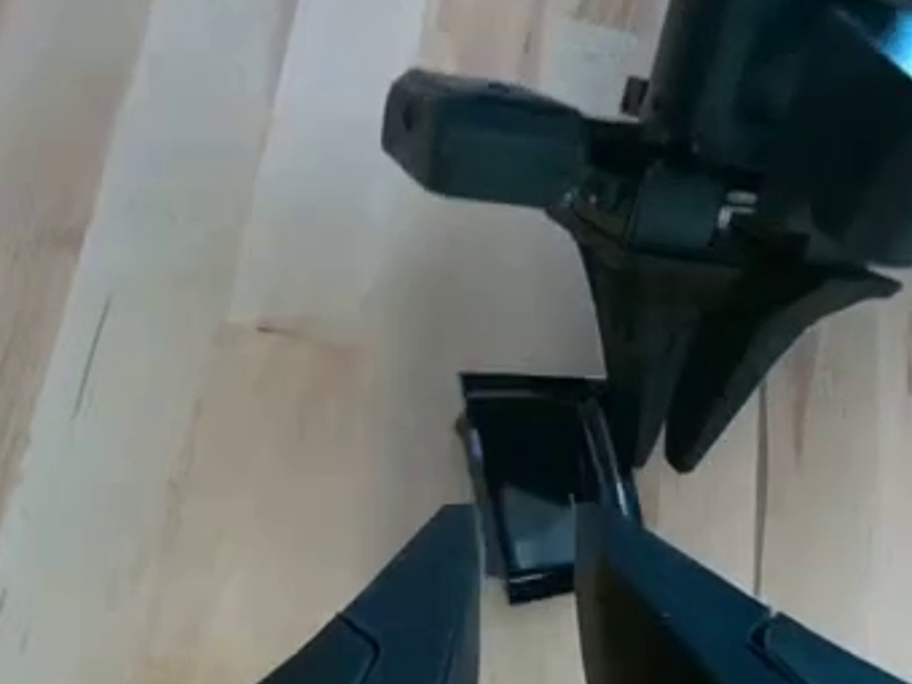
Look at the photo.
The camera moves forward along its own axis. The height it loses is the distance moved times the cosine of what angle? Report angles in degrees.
22 deg
